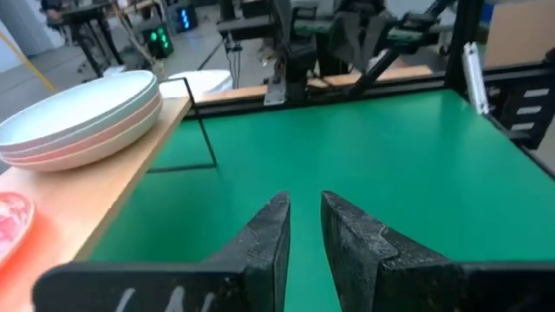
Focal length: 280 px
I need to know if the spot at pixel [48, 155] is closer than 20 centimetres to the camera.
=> no
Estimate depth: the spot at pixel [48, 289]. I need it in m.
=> 0.036 metres
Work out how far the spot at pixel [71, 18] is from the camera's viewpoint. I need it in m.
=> 3.496 metres
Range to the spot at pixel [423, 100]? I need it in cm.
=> 63.1 centimetres
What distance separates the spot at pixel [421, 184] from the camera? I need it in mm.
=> 426 millimetres
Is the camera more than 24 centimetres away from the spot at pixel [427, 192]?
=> yes
